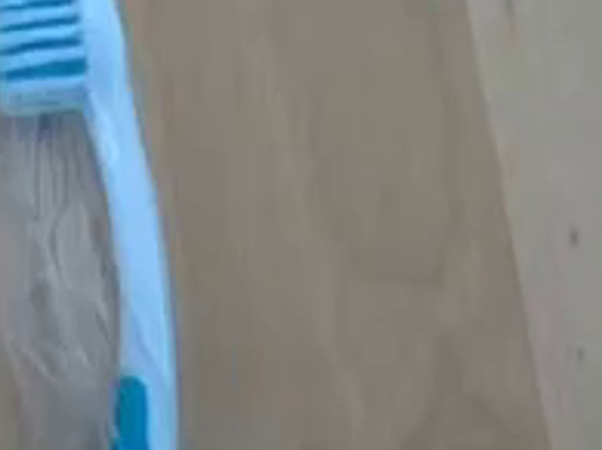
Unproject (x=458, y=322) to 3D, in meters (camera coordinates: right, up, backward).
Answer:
(0.018, -0.012, -0.128)

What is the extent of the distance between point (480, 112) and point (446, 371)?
0.117 feet

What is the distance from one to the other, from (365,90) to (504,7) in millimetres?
24

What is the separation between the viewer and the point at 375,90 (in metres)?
0.138

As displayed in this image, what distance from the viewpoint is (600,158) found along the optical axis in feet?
0.470

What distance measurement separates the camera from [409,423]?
0.121m

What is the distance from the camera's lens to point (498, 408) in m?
0.125

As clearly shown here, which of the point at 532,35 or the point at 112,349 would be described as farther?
the point at 532,35

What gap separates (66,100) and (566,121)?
2.57 inches

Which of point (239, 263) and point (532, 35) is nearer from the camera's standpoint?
point (239, 263)

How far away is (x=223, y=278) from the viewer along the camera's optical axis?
0.121 metres

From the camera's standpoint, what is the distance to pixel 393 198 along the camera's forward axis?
13.2cm

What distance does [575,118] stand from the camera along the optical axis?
0.475ft

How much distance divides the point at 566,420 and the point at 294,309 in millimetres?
34

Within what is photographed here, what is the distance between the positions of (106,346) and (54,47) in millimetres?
37

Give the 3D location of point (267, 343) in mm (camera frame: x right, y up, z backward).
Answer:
(-4, -14, -120)

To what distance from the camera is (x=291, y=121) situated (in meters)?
0.132

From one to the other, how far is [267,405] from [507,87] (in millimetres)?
55

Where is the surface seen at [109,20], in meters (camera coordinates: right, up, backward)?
(-0.023, 0.025, -0.124)

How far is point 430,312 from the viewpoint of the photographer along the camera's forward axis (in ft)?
0.418
